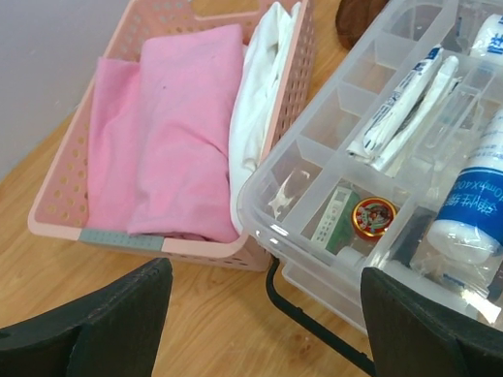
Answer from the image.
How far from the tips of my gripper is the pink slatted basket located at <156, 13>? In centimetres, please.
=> 40.2 centimetres
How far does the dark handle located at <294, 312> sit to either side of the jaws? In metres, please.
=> right: 0.022 metres
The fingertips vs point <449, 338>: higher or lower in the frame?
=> higher
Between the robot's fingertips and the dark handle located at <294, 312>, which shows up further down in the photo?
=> the dark handle located at <294, 312>
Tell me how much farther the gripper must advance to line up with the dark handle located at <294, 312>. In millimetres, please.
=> 64 millimetres
